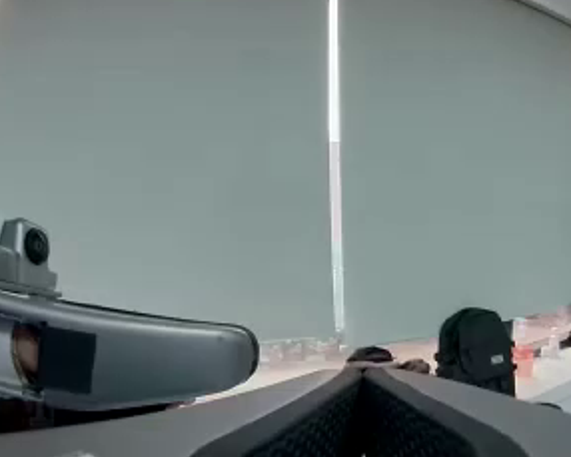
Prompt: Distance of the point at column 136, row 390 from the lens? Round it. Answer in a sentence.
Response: Seen from the camera, the point at column 136, row 390 lies at a depth of 9 cm.

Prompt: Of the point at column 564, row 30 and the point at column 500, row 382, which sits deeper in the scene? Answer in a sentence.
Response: Between the point at column 564, row 30 and the point at column 500, row 382, the greater distance from the camera belongs to the point at column 564, row 30.

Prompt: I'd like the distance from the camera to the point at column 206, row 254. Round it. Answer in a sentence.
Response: From the viewpoint of this photo, the point at column 206, row 254 is 109 cm away.

